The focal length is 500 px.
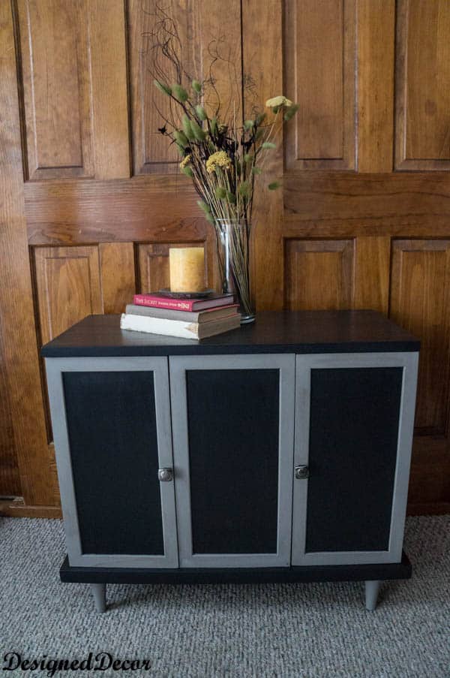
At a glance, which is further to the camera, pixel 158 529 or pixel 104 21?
pixel 104 21

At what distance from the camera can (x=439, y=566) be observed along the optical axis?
1501 mm

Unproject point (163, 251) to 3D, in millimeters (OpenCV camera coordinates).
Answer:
(-200, -281, 1613)

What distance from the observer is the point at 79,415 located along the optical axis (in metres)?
1.21

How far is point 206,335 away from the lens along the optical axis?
4.00 ft

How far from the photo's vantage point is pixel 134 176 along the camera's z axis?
1.57m

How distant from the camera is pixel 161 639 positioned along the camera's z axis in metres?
1.26

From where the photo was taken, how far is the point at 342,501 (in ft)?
4.09

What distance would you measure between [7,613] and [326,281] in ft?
4.37

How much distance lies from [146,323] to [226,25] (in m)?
0.93

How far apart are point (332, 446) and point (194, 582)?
494 mm

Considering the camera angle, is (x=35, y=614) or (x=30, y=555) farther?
(x=30, y=555)

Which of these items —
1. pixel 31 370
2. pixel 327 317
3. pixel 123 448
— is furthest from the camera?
pixel 31 370

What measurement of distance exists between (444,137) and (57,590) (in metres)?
1.79

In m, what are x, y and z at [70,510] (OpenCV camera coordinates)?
(-0.39, 0.43, 1.26)

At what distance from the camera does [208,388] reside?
1.18 metres

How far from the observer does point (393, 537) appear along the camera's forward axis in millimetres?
1261

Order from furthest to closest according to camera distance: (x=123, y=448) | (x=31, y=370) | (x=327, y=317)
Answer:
(x=31, y=370) > (x=327, y=317) > (x=123, y=448)

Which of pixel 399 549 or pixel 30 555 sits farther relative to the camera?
pixel 30 555

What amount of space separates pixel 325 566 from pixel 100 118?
1.44 meters

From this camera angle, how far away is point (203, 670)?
1165 mm

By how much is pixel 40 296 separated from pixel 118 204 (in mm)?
409

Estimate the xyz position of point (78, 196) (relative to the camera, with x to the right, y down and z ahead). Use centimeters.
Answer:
(-47, -45, 159)
